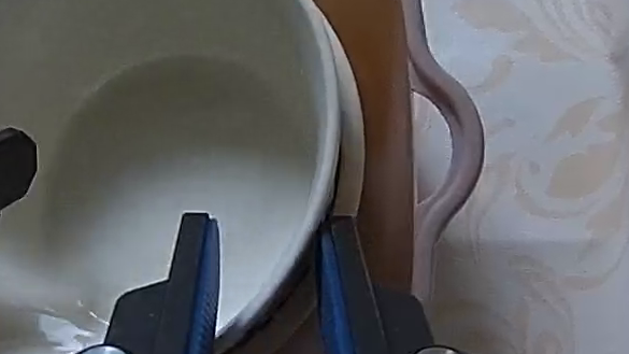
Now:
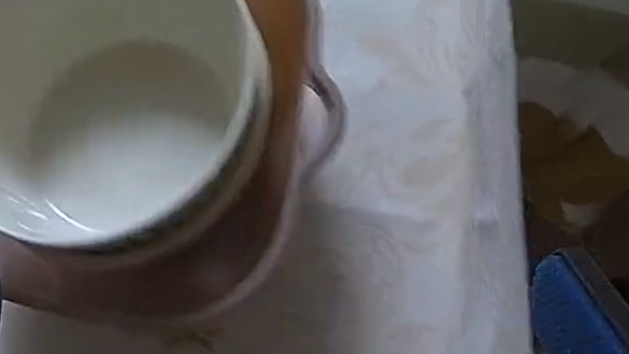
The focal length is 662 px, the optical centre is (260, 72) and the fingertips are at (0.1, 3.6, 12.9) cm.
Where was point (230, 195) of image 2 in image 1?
[333, 255]
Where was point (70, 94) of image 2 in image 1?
[86, 152]
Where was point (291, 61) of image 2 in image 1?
[381, 51]
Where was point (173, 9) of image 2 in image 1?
[203, 6]
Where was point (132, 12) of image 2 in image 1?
[149, 20]
